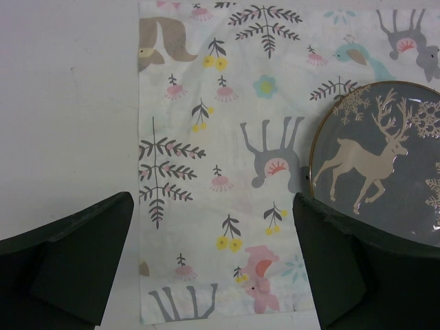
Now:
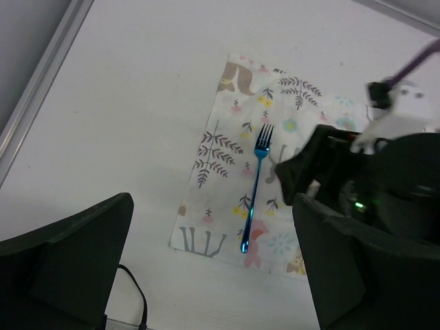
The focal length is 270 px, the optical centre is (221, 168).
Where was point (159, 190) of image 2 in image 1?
hidden
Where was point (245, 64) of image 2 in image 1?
[167, 12]
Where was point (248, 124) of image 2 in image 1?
[200, 108]
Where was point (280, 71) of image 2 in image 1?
[225, 4]
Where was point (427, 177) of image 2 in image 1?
moved
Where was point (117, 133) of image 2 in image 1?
[13, 190]
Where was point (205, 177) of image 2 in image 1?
[161, 210]
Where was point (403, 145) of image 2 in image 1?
moved
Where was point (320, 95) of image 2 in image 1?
[299, 20]
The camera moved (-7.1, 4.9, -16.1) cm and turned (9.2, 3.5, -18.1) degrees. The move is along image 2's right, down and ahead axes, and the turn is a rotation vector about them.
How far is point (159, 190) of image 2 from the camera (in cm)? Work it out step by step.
Match in image 1: hidden, so can't triangulate
Estimated depth ≈ 41.4 cm
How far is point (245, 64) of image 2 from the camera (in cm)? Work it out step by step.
Match in image 1: (167, 12)
Lens distortion: small
With the camera's turn undone = (167, 12) rotated by (-9.2, -3.5, 18.1) degrees = (196, 53)
Parallax in x = 196 - 245 = -49 px
Pixels from centre = 196 - 221 = -25 px
Depth = (focal length × move right - pixels from centre × move ahead) / parallax = (270 × (-7.1) - (-25) × (-16.1)) / (-49) = (-1917 - 402.5) / (-49) = -2319.5 / (-49) = 47.3 cm
